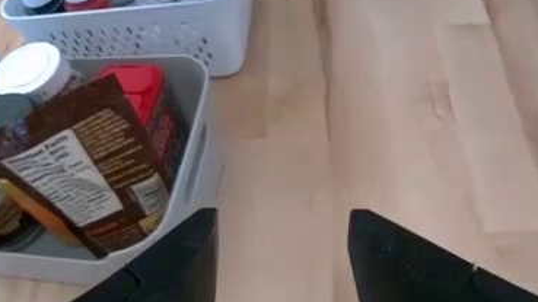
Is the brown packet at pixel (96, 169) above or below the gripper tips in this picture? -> above
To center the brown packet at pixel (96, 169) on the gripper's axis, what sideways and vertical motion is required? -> left 9.3 centimeters and down 4.4 centimeters
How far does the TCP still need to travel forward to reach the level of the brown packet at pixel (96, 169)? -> ~14.8 centimeters
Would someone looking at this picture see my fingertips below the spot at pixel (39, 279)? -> no
